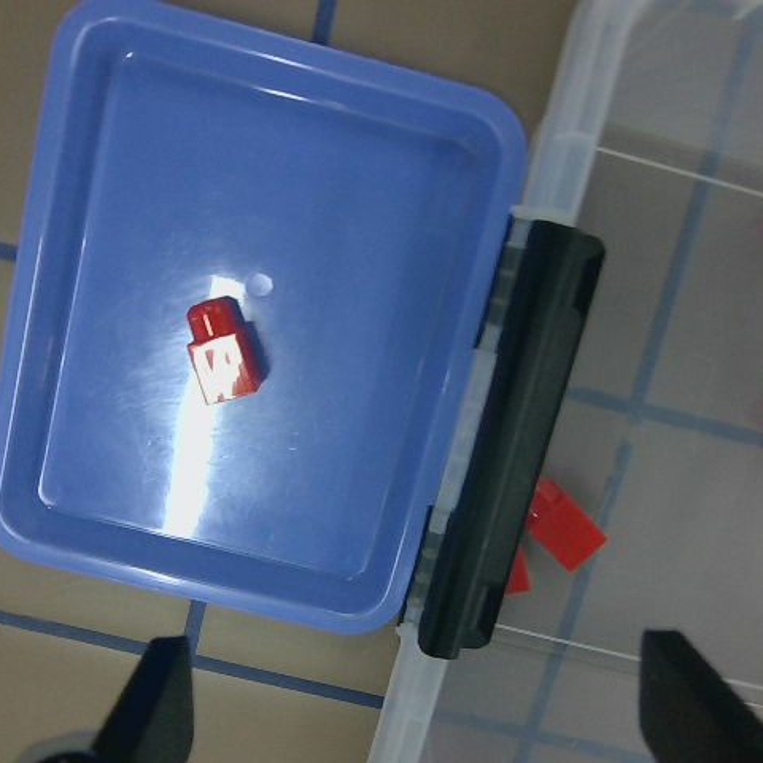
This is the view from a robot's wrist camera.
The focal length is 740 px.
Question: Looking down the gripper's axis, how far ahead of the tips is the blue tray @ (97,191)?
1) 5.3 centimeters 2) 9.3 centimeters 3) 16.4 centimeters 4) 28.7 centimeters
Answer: 4

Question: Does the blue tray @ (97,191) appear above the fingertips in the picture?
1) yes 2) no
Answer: 1

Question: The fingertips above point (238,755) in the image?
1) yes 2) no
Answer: 1

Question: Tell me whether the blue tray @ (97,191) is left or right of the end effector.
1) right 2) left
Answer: 2

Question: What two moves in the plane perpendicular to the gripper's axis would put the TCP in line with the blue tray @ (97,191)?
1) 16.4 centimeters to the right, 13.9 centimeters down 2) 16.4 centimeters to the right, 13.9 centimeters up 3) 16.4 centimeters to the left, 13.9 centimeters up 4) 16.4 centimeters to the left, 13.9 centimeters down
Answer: 3

